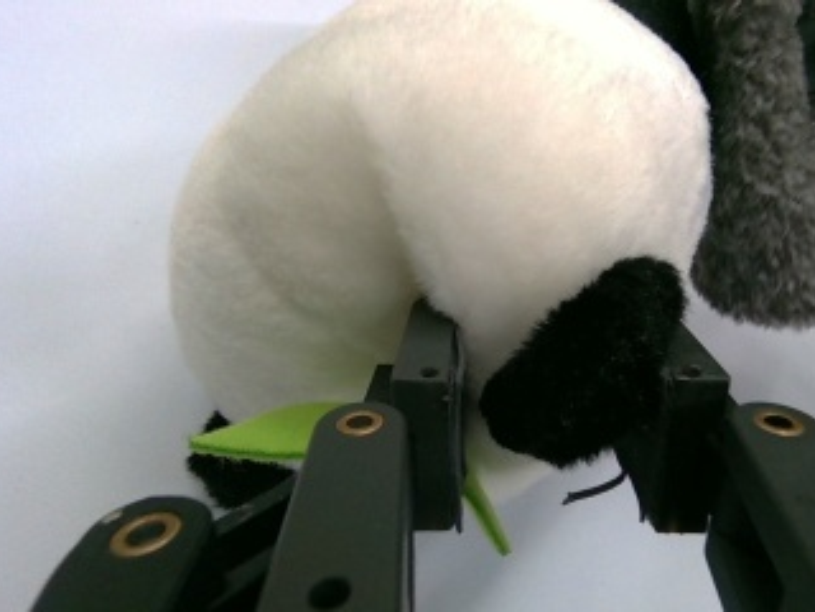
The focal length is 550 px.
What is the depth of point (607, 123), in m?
0.10
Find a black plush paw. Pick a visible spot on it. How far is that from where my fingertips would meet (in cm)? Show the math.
Where the fingertips would meet: at (533, 343), depth ≈ 11.4 cm
Black plush paw: at (574, 391), depth ≈ 8.2 cm
Ahead = object depth - fingertip depth = 8.2 - 11.4 = -3.2 cm
Right of the fingertips ≈ 0.3 cm
Down from the fingertips ≈ 0.5 cm
Total distance = √(ahead² + right² + down²) = √((-3.2)² + 0.3² + 0.5²) = 3.3 cm
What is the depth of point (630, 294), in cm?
8.3
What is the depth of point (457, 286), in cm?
9.0
